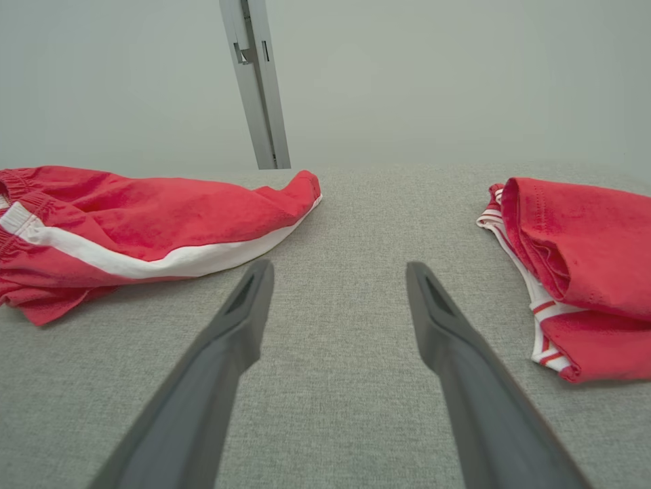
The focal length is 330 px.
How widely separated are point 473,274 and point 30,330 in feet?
1.078

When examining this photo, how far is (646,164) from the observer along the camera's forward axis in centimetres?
69.2

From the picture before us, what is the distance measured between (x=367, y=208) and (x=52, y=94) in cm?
79.2

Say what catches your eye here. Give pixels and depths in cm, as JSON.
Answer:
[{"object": "folded garment", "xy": [626, 272], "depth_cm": 18.9}]

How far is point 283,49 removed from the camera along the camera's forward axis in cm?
63.6

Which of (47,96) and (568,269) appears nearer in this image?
(568,269)

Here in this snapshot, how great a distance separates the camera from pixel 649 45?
0.571m

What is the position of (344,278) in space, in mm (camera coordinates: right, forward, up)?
(15, 252, -25)

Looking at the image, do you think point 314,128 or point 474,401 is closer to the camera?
point 474,401

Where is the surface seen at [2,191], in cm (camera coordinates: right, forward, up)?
(-33.4, 33.6, 5.5)

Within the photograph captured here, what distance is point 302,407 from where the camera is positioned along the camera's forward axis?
0.594 ft

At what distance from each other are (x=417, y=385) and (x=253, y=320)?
0.437 ft

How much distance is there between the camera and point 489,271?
0.805 ft

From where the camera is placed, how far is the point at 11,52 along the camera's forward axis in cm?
66.1

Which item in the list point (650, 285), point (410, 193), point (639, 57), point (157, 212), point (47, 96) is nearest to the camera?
point (650, 285)

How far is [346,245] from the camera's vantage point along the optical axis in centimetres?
28.3

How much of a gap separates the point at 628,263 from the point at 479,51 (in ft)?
1.843

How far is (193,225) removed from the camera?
0.829 feet
